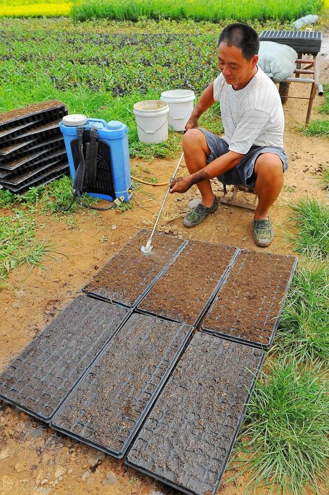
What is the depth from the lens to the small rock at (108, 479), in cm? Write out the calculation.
Opposite edges: (108, 471), (108, 485)
Real size across the view: about 5.5 cm
Size in the image = 485 - 471 = 14 px
Focal length: about 360 px
Depth = focal length * real size / size in the image = 360 * 5.5 / 14 = 141.4 cm
